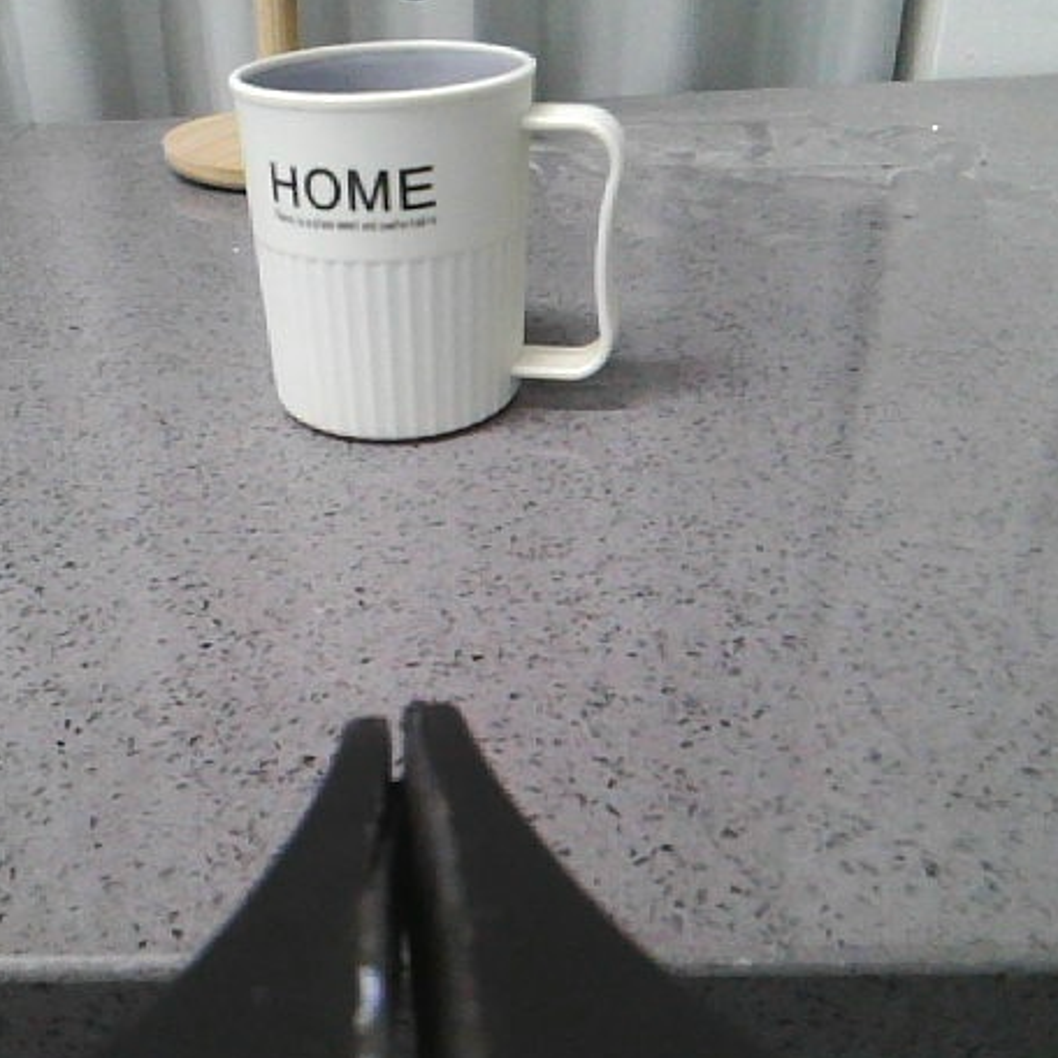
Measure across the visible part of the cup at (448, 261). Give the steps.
Real span ≈ 11.9 cm
Endpoints: (415, 40), (473, 425)
Span in pixels = √((473 - 415)² + (425 - 40)²) = 389 px
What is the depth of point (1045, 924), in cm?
18.1
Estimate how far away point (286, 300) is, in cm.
31.9
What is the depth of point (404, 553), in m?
0.281
